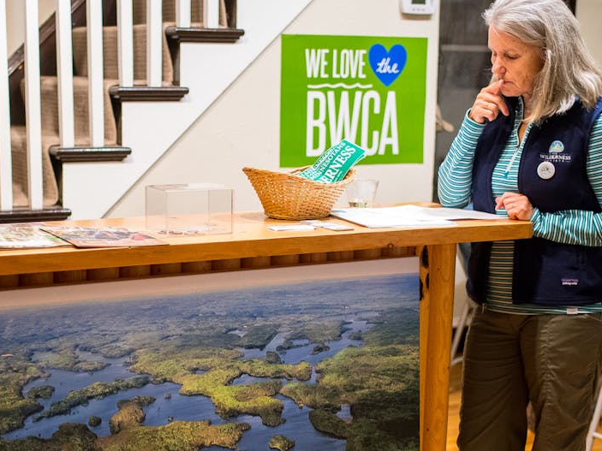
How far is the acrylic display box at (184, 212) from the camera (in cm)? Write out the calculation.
Opposite edges: (145, 209), (233, 209)
True size: about 21.6 cm
Size in pixels = 233 - 145 = 88 px
Focal length: about 1060 px
Distance from the camera = focal length * true size / size in pixels = 1060 * 21.6 / 88 = 260.2 cm
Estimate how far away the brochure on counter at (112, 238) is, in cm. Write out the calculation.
Opposite edges: (44, 227), (166, 243)
True size: about 28.0 cm
Size in pixels = sqrt((166 - 44)^2 + (243 - 227)^2) = 123 px
Distance from the camera = focal length * true size / size in pixels = 1060 * 28.0 / 123 = 241.3 cm
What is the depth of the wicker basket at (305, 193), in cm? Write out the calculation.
Opposite edges: (242, 172), (355, 175)
True size: about 29.3 cm
Size in pixels = sqrt((355 - 242)^2 + (175 - 172)^2) = 113 px
Distance from the camera = focal length * true size / size in pixels = 1060 * 29.3 / 113 = 274.8 cm
